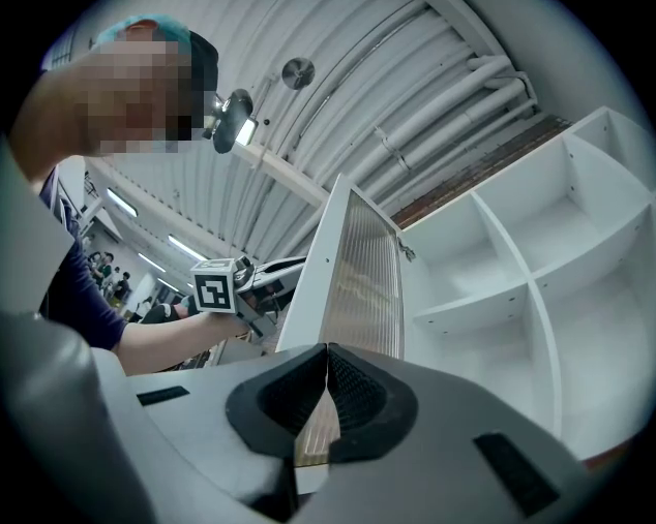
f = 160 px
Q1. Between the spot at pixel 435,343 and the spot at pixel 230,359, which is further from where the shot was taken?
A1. the spot at pixel 230,359

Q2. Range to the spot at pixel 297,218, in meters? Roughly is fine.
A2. 1.9 meters

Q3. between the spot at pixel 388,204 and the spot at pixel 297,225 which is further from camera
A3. the spot at pixel 297,225

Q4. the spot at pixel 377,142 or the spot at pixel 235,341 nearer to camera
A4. the spot at pixel 377,142

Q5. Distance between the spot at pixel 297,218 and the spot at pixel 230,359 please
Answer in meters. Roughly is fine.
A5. 1.9 meters

